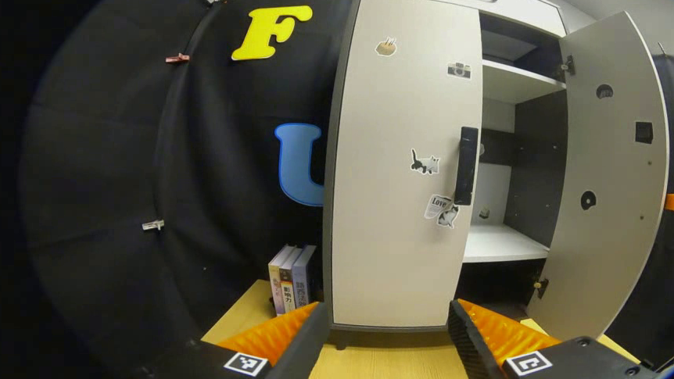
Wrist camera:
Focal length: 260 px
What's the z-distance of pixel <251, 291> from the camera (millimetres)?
791 mm
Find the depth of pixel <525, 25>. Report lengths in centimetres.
31.1 cm
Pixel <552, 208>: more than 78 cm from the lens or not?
no
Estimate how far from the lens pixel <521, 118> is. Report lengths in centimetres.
53.6 cm
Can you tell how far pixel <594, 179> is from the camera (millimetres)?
273 mm
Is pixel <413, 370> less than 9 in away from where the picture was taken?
no
